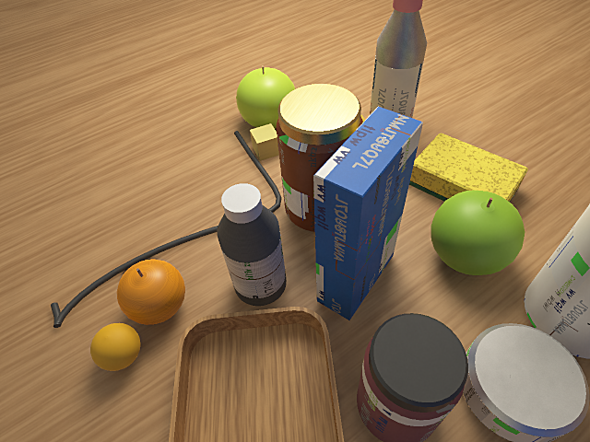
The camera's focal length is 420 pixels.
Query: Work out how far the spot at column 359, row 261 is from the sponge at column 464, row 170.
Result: 21.0cm
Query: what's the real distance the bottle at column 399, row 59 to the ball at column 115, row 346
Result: Just about 39.9cm.
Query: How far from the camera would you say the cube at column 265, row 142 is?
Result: The depth is 51.0cm.
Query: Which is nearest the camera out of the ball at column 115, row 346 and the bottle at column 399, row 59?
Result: The ball is nearer.
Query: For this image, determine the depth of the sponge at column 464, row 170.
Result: Roughly 45.2cm.
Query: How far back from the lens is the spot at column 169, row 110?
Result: The spot at column 169, row 110 sits about 60.8cm away.
